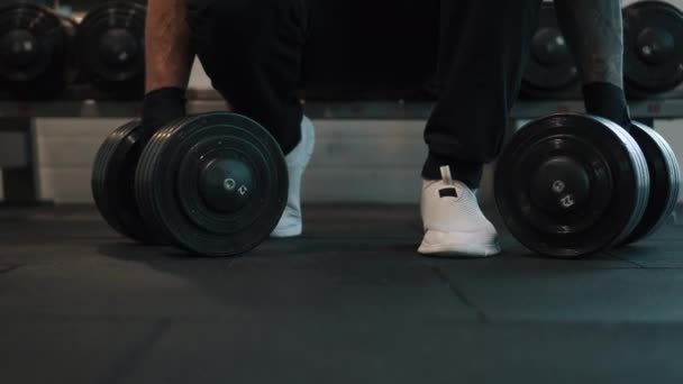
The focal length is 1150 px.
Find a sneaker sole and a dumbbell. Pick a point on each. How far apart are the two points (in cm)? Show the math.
Sneaker sole: pixel (458, 245), depth ≈ 175.7 cm
Dumbbell: pixel (193, 184), depth ≈ 174.9 cm
Gap in the image plane ≈ 41.4 cm
Depth gap = 175.7 − 174.9 = 0.8 cm
Straight-line distance = √(gap in the image plane² + depth gap²) = √(41.4² + 0.8²) = 41.4 cm
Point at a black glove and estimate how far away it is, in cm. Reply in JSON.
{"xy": [162, 108], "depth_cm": 187.3}
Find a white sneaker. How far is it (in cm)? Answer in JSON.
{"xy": [296, 175], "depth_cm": 208.7}
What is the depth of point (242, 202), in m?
1.77
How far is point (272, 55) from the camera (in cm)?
186.3
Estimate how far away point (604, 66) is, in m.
1.84
